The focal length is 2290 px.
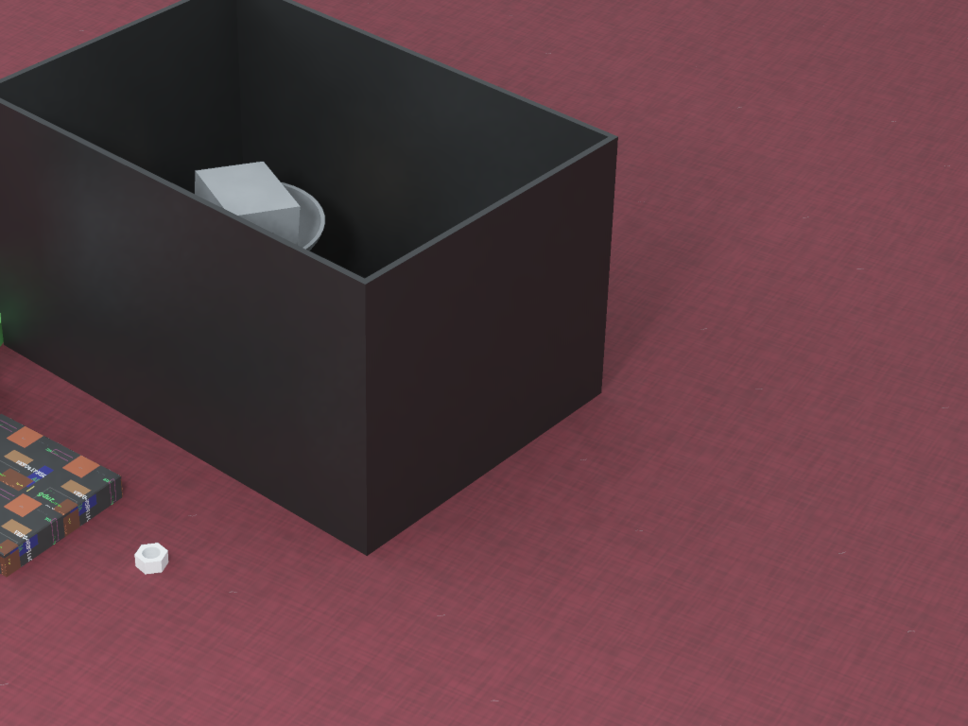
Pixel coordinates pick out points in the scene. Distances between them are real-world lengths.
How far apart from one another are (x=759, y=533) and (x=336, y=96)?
483 mm

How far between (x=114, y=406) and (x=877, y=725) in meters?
0.611

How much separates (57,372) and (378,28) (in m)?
0.636

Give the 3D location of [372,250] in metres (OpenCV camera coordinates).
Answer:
(-0.089, -0.090, 1.823)

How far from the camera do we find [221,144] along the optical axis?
185.6 centimetres

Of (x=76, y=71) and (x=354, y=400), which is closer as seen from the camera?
(x=354, y=400)

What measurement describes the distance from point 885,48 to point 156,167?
0.778 meters

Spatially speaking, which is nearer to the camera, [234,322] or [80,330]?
[234,322]

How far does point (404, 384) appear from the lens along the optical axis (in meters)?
1.512

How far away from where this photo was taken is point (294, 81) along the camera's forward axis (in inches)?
70.78

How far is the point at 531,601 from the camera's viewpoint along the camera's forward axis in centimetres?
152.4

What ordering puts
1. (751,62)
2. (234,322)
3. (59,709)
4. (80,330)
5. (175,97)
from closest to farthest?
1. (59,709)
2. (234,322)
3. (80,330)
4. (175,97)
5. (751,62)

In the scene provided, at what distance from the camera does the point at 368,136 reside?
1.768 meters

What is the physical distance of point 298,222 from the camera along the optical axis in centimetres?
166.9

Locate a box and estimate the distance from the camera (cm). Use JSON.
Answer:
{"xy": [45, 492], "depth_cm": 157.5}

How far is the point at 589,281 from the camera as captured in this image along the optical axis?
1.646 m

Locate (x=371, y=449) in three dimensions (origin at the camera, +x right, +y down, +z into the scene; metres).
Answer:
(-0.074, 0.057, 1.513)

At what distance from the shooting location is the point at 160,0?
88.95 inches
